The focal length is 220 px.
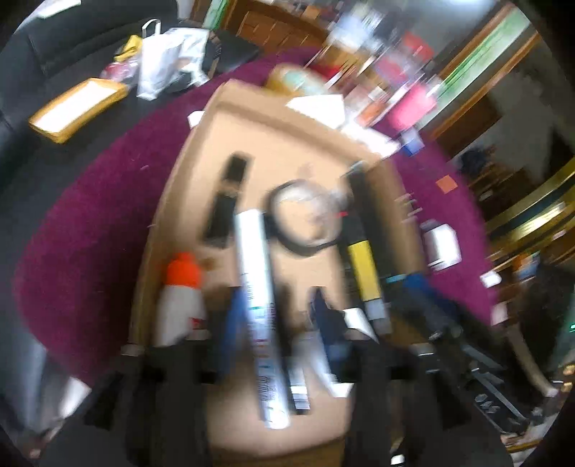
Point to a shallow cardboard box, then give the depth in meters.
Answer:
[252, 119], 0.200 meters

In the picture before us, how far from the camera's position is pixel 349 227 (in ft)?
0.58

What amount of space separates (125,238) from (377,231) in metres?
0.21

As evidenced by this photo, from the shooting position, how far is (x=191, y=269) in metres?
0.11

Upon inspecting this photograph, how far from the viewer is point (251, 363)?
0.12m

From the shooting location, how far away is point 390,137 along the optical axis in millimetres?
388

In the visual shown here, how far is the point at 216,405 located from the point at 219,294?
6.9cm

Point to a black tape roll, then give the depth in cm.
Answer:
[306,219], 17.5 cm

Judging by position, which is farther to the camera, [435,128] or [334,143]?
[435,128]

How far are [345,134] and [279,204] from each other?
11.9 centimetres

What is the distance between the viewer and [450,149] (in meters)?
3.44

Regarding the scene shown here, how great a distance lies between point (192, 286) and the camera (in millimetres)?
104

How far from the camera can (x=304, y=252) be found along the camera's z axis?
0.507 ft

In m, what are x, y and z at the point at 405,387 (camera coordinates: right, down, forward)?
(0.039, 0.046, 0.047)

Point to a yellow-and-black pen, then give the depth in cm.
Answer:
(363,266), 16.8 cm

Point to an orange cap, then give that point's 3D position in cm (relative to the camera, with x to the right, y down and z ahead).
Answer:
(183, 272), at (-4.8, 1.9, 10.5)

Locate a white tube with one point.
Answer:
(259,313)

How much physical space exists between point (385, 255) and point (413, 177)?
10.70 inches

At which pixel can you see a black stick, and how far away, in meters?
(226, 201), 0.142 meters

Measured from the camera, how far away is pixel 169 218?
0.383 ft

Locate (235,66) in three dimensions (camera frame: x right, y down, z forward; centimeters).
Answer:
(-18.7, -77.4, 78.0)

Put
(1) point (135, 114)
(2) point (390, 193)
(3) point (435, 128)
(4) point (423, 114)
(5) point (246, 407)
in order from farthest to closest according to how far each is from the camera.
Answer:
(3) point (435, 128) → (1) point (135, 114) → (4) point (423, 114) → (2) point (390, 193) → (5) point (246, 407)
